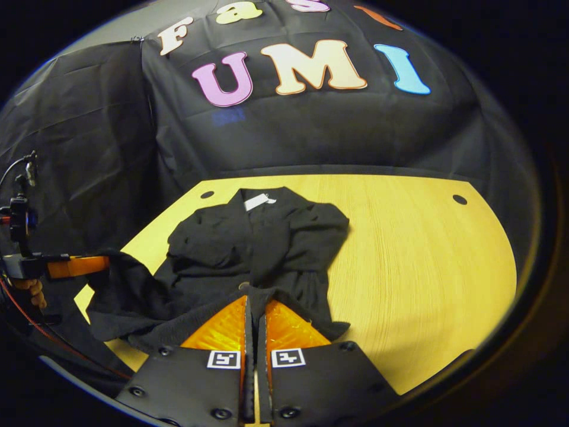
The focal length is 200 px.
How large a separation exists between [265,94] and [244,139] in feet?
0.844

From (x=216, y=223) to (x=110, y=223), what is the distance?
64.4 centimetres

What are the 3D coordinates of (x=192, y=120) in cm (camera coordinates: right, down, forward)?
(-41.6, -53.7, 78.1)

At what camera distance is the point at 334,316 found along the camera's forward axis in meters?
0.230

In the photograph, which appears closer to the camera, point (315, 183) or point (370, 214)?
point (370, 214)

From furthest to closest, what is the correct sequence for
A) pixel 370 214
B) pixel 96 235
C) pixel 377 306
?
pixel 96 235, pixel 370 214, pixel 377 306

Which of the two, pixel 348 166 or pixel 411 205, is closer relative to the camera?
pixel 411 205

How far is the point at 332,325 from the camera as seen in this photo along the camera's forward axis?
0.199 m

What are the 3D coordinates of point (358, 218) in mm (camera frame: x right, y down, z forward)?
(169, 9, 421)

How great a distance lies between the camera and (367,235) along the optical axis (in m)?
0.364

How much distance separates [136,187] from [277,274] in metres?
0.906

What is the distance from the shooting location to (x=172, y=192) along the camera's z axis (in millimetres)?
989

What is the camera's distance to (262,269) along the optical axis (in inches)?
11.05

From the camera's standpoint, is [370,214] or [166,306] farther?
[370,214]

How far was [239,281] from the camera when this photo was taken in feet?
0.978

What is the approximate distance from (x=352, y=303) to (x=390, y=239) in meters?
0.171

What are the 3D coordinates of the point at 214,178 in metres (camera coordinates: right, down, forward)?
(-0.359, -0.215, 0.964)

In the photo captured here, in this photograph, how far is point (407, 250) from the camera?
12.20 inches

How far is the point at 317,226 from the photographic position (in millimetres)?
382

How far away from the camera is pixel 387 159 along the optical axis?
2.311ft

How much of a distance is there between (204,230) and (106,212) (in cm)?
63.4

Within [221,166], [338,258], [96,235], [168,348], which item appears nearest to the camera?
[168,348]

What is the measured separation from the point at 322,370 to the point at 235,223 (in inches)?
16.74
